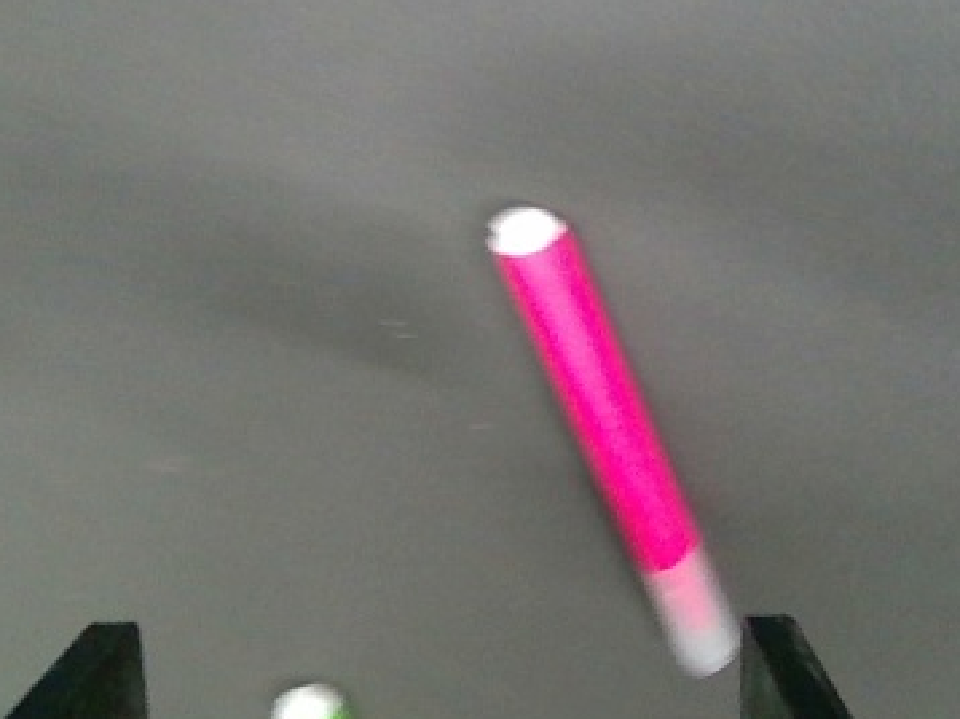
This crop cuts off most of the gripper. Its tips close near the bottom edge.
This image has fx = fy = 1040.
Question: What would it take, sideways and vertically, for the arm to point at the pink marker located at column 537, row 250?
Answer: Go 2 centimetres right and 7 centimetres up.

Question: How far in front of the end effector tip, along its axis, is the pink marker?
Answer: 7 centimetres in the pointing direction.

